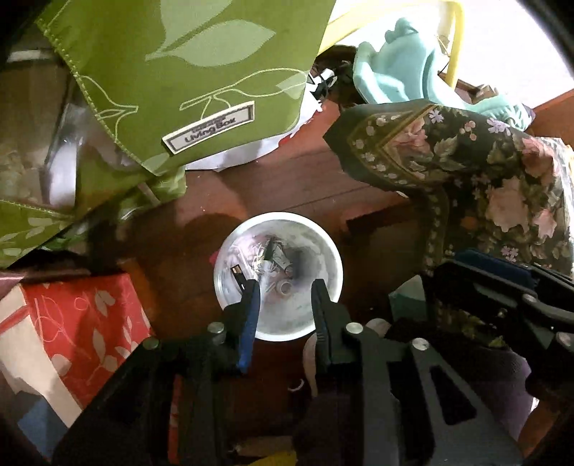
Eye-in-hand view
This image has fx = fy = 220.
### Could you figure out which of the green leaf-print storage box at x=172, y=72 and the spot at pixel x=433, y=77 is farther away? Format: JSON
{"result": "spot at pixel x=433, y=77"}

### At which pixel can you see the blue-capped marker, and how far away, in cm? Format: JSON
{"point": null, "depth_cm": null}

